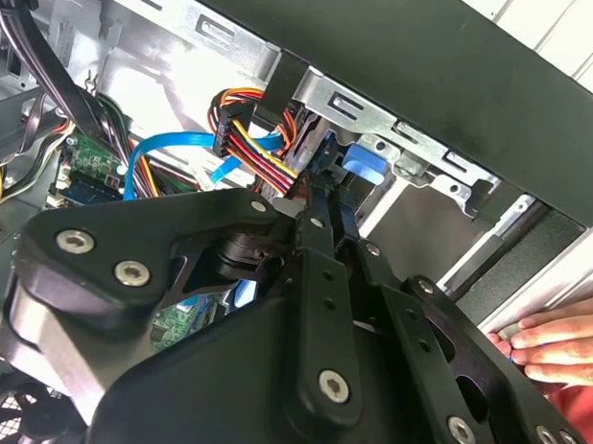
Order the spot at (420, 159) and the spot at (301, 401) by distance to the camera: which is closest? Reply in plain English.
The spot at (301, 401) is closest.
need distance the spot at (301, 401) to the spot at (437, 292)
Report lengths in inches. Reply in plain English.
Just about 3.0 inches.
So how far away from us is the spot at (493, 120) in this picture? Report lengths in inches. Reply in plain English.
I'd estimate 4.8 inches.
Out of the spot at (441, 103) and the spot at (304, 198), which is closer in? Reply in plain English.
The spot at (441, 103) is the nearer one.
